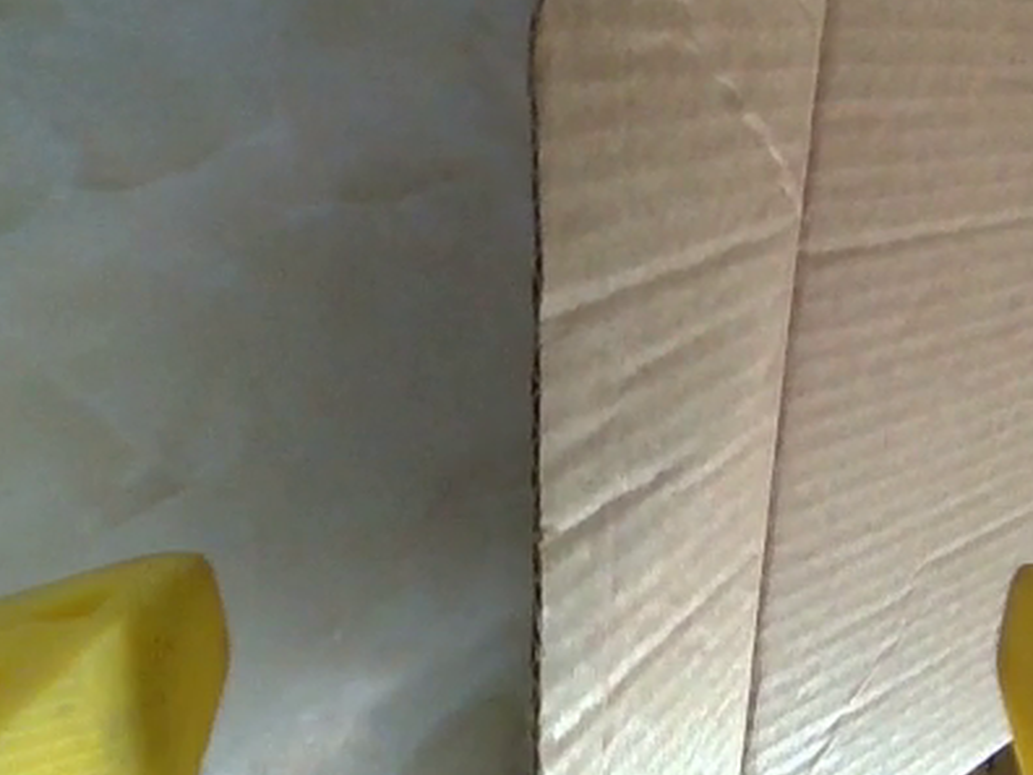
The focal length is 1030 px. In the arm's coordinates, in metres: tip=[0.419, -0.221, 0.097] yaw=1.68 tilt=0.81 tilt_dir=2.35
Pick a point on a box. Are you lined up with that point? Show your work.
Box: at (989, 144)
Going straight down, the gripper lands at: (571, 595)
Offset right in the image ≈ 0.069 m
Offset up in the image ≈ 0.048 m
Image right, in the arm's axes = (cos(yaw), sin(yaw)) = (cos(1.68), sin(1.68)) = (-0.109, 0.994)
Image up, in the arm's axes = (-sin(yaw), cos(yaw)) = (-0.994, -0.109)
Move = offset right × image right + offset up × image up = 0.069 × (-0.109, 0.994) + 0.048 × (-0.994, -0.109) = (-0.055, 0.063) m
New position = tip + move = (0.419, -0.221) + (-0.055, 0.063) = (0.364, -0.158) m
Length of the move = √((-0.055)² + 0.063²) = 0.084 m
Lined up (within 0.02 m)? 0.084 ≥ 0.02, so no
